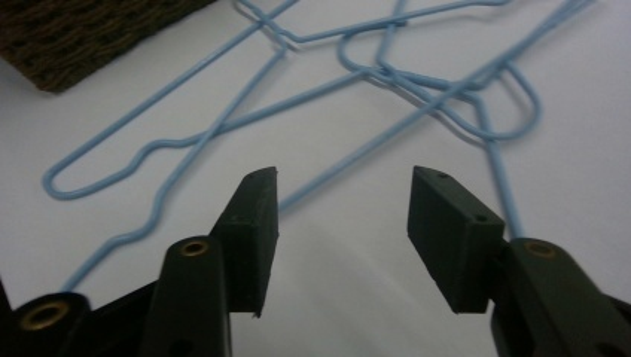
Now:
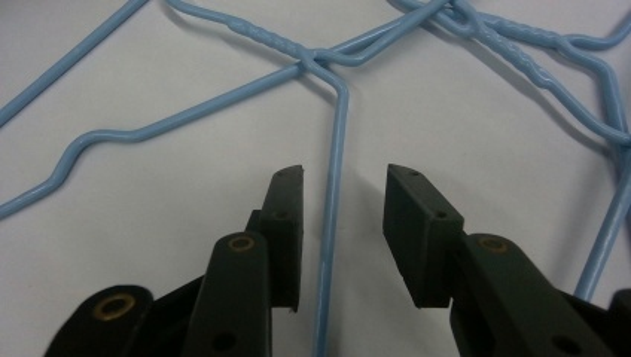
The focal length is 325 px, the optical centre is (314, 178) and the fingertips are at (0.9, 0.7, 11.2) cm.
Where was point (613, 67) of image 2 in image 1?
[485, 99]
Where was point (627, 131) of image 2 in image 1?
[494, 133]
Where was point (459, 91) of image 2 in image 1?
[386, 114]
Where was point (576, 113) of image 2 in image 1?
[460, 124]
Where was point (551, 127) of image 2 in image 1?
[446, 133]
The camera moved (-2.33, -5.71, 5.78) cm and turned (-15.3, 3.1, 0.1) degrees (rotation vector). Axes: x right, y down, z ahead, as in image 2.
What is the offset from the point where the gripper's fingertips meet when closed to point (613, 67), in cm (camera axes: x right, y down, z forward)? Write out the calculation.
Match in image 1: (485, 99)
Lens distortion: small
Without the rotation = (485, 99) rotated by (15.3, -3.1, -0.1) degrees = (480, 2)
Parallax in x = 480 - 613 = -133 px
Pixels from centre = 480 - 314 = 166 px
Depth = (focal length * move right - pixels from centre * move ahead) / parallax = (325 * (-2.33) - 166 * 5.78) / (-133) = (-757.25 - 959.48) / (-133) = -1716.73 / (-133) = 12.9 cm
Right of the camera = (x - centre x) * depth / focal length = (613 - 314) * 12.9 / 325 = 11.9 cm
Down from the camera = (y - centre y) * depth / focal length = (67 - 178) * 12.9 / 325 = -4.4 cm
From the fingertips = (right, down, depth) - fingertips = (11.9, -4.4, 12.9) - (0.9, 0.7, 11.2) = (11.0, -5.1, 1.7) cm
Is that point where the fingertips would close? no
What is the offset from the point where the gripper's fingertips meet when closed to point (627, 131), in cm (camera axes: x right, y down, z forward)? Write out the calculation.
Match in image 1: (494, 133)
Lens distortion: small
Without the rotation = (494, 133) rotated by (15.3, -3.1, -0.1) degrees = (484, 41)
Parallax in x = 484 - 627 = -143 px
Pixels from centre = 484 - 314 = 170 px
Depth = (focal length * move right - pixels from centre * move ahead) / parallax = (325 * (-2.33) - 170 * 5.78) / (-143) = (-757.25 - 982.6) / (-143) = -1739.85 / (-143) = 12.2 cm
Right of the camera = (x - centre x) * depth / focal length = (627 - 314) * 12.2 / 325 = 11.7 cm
Down from the camera = (y - centre y) * depth / focal length = (131 - 178) * 12.2 / 325 = -1.8 cm
From the fingertips = (right, down, depth) - fingertips = (11.7, -1.8, 12.2) - (0.9, 0.7, 11.2) = (10.8, -2.5, 1.0) cm
Is that point where the fingertips would close? no
